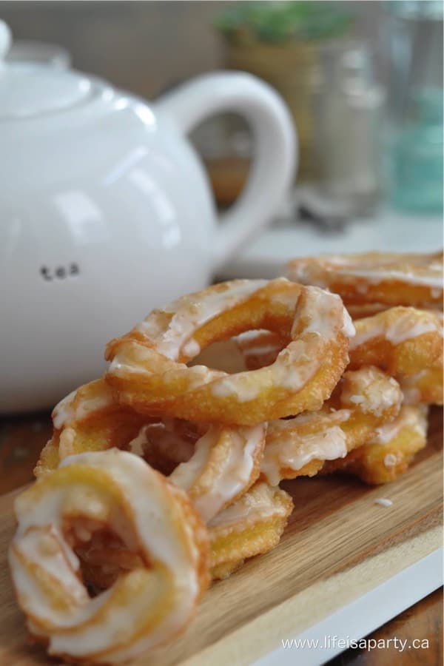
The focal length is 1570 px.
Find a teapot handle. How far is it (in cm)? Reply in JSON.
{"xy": [265, 140], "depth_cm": 69.0}
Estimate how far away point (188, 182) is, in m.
0.634
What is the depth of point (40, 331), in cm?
58.6
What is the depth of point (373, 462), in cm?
52.4
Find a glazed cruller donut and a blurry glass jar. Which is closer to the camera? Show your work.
Glazed cruller donut: at (227, 318), depth ~ 51.8 cm
Blurry glass jar: at (351, 130), depth ~ 83.7 cm
Comparison: 51.8 < 83.7
Closer: glazed cruller donut
